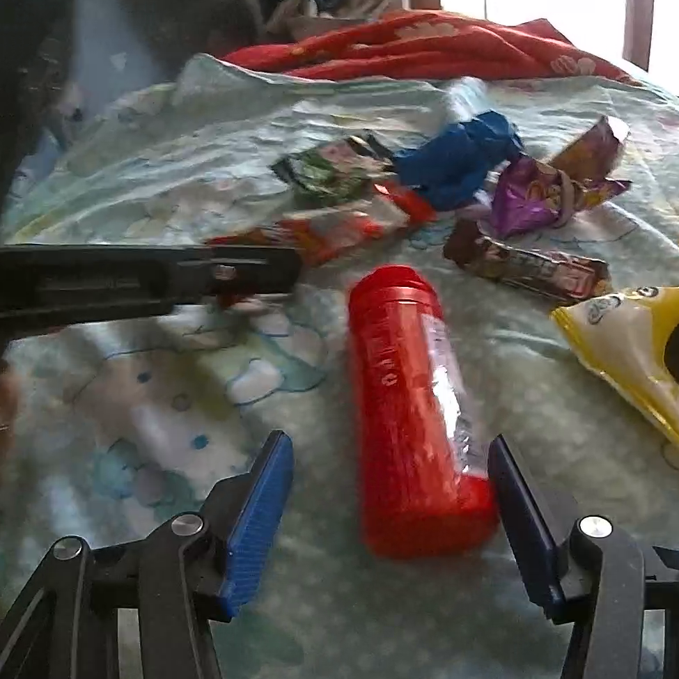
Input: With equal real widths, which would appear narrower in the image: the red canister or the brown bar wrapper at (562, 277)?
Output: The brown bar wrapper.
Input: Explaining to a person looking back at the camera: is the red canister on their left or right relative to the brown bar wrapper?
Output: Right.
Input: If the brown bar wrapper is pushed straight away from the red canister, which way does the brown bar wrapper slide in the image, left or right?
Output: Right.
